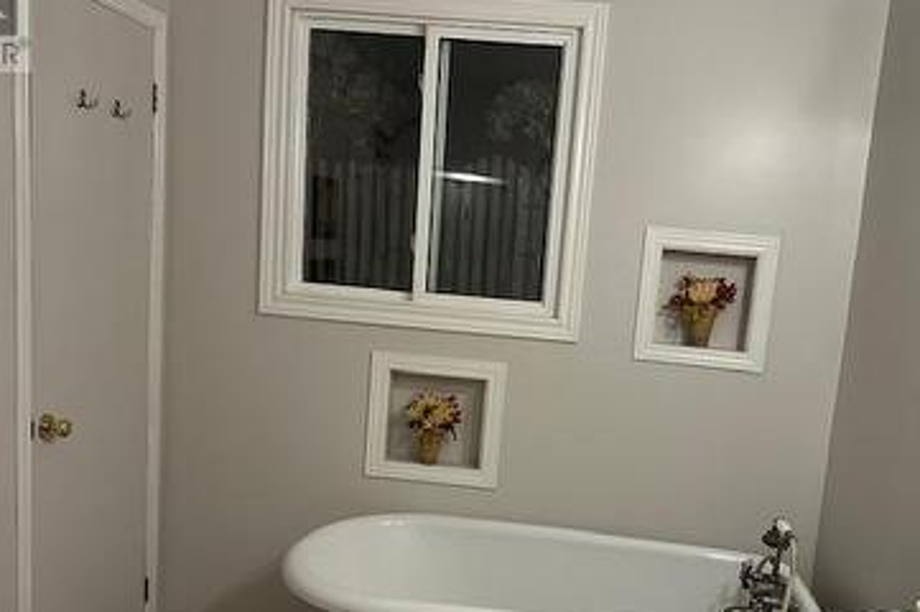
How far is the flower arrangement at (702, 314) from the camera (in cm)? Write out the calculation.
Opposite edges: (724, 276), (684, 344)
Physical size ~ 25.6 cm
Size in pixels = sqrt((724 - 684)**2 + (344 - 276)**2) = 79 px
Focal length ~ 800 px
Distance = focal length * physical size / size in pixels = 800 * 25.6 / 79 = 259.2 cm
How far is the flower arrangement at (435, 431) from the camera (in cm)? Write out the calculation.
Opposite edges: (432, 390), (432, 465)
Physical size ~ 25.5 cm
Size in pixels = 465 - 390 = 75 px
Distance = focal length * physical size / size in pixels = 800 * 25.5 / 75 = 272.0 cm
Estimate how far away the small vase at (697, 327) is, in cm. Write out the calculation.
Opposite edges: (699, 307), (699, 347)
Physical size ~ 13.2 cm
Size in pixels = 347 - 307 = 40 px
Distance = focal length * physical size / size in pixels = 800 * 13.2 / 40 = 264.0 cm
